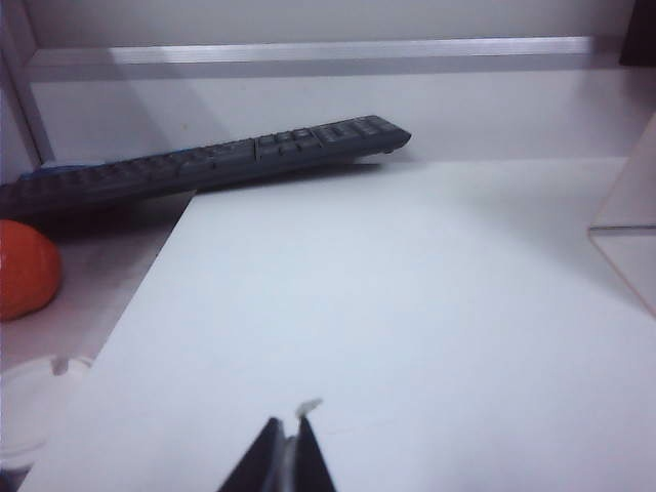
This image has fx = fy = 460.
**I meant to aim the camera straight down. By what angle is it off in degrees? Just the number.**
60

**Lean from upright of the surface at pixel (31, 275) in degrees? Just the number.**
23

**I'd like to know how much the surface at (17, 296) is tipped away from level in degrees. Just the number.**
84

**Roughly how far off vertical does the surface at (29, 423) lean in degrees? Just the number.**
86

